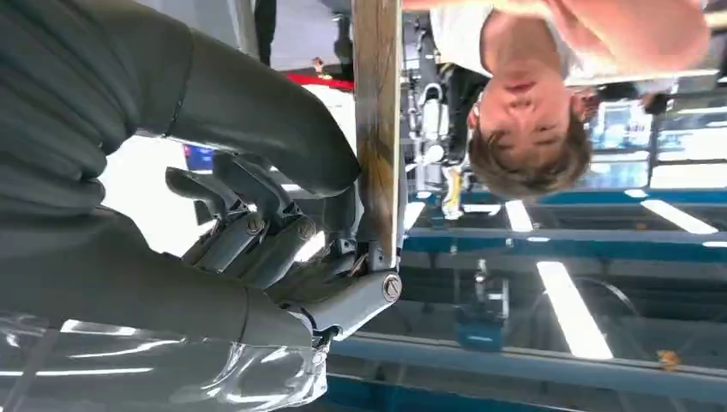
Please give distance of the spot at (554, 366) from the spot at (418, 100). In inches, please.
Approx. 64 inches
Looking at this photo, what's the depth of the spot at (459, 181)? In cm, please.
Approx. 189 centimetres
